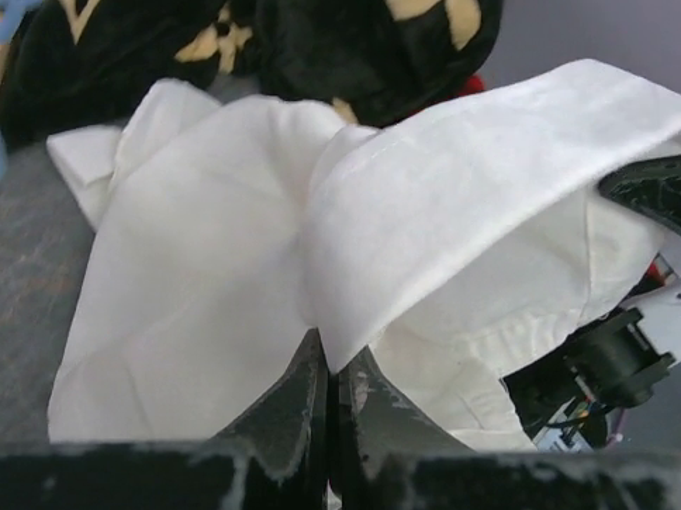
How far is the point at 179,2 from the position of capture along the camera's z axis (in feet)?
1.89

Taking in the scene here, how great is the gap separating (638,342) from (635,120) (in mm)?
381

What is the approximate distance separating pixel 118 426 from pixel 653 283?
24.43 inches

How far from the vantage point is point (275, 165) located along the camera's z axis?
0.51 metres

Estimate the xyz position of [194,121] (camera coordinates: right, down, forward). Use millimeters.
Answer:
(-143, -131, 542)

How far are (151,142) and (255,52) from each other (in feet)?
0.62

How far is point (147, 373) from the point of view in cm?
42.8

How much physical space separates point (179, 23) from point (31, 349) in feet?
1.18

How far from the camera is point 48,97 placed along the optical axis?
0.52m

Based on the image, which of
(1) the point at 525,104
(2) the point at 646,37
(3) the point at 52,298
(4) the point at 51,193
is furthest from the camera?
(2) the point at 646,37

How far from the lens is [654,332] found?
18.56 inches

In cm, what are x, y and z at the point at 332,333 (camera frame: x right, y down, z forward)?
(-0.2, 1.8, 12.3)

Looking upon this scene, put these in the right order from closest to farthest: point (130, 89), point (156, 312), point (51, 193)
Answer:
point (156, 312), point (51, 193), point (130, 89)

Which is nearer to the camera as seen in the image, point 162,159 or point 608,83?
point 608,83

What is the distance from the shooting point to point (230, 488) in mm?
33

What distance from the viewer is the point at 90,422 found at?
40.8cm

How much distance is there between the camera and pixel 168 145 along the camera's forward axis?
50.4cm

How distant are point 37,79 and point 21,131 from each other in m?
0.05

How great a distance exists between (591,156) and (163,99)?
47.5 centimetres

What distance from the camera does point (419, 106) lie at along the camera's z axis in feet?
1.98

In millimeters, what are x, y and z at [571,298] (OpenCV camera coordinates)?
(88, 17, 208)

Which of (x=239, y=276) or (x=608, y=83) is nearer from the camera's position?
(x=608, y=83)
